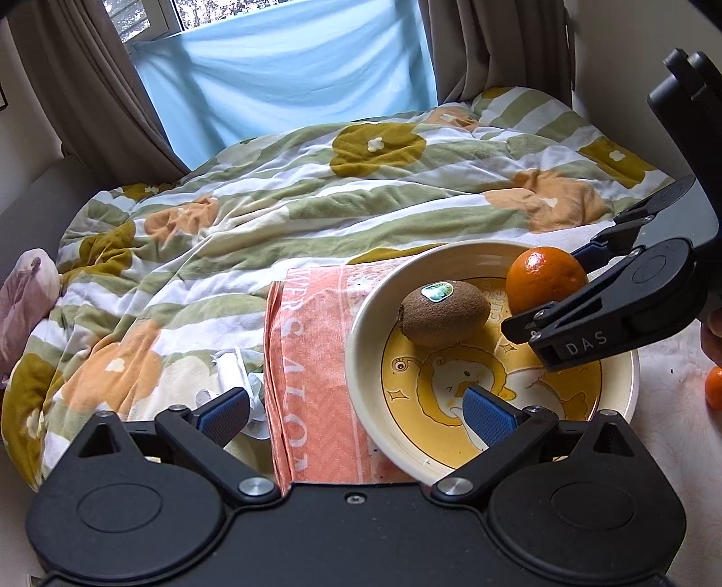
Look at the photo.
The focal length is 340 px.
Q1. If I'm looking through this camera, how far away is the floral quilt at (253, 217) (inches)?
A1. Roughly 30.7 in

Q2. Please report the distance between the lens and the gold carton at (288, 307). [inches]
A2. I'd need a view that shows the gold carton, and this one doesn't.

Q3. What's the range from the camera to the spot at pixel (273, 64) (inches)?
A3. Roughly 41.4 in

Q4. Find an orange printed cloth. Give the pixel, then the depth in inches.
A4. (312, 361), 10.2 in

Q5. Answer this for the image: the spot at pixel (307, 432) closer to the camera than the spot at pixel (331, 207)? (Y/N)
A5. Y

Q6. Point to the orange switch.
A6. I can't see the orange switch here.

